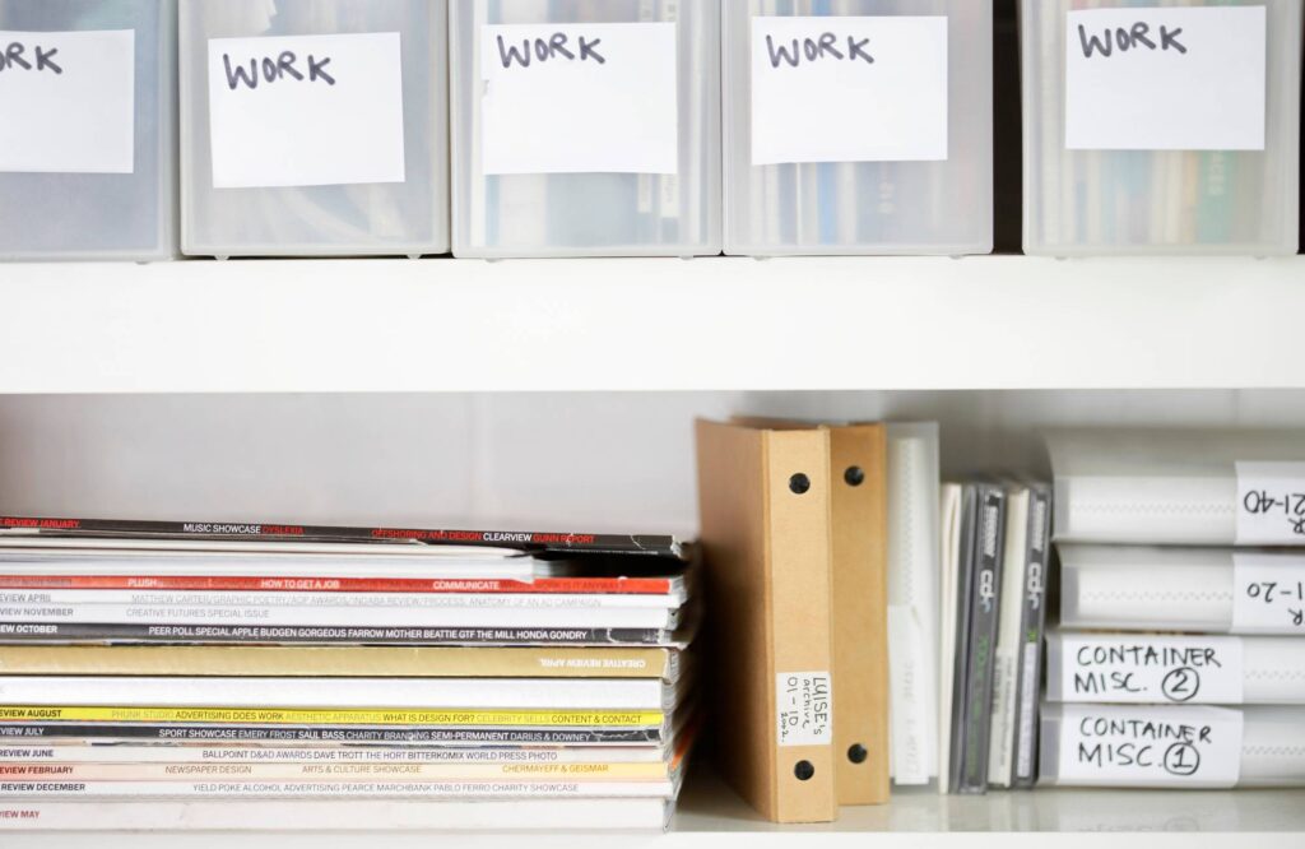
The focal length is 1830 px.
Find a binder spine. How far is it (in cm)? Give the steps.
Location: (800, 624)
Edges: (797, 431), (804, 819)
Apparent size = √((804 - 797)² + (819 - 431)²) = 388 px
Actual size ≈ 15.7 cm
Depth = focal length × actual size / apparent size = 1830 × 15.7 / 388 = 74.0 cm
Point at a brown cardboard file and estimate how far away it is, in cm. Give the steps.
Location: (767, 606)
Edges: (760, 430), (779, 821)
Apparent size = √((779 - 760)² + (821 - 430)²) = 391 px
Actual size ≈ 16.0 cm
Depth = focal length × actual size / apparent size = 1830 × 16.0 / 391 = 74.9 cm
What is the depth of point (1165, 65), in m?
0.680
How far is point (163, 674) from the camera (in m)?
0.733
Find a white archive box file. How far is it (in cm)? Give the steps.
Location: (914, 599)
Edges: (914, 425), (914, 783)
Apparent size = 783 - 425 = 358 px
Actual size ≈ 15.6 cm
Depth = focal length × actual size / apparent size = 1830 × 15.6 / 358 = 79.7 cm
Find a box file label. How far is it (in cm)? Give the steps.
Location: (849, 89)
Edges: (752, 92), (944, 87)
Apparent size = √((944 - 752)² + (92 - 87)²) = 192 px
Actual size ≈ 7.2 cm
Depth = focal length × actual size / apparent size = 1830 × 7.2 / 192 = 68.6 cm
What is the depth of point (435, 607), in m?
0.732
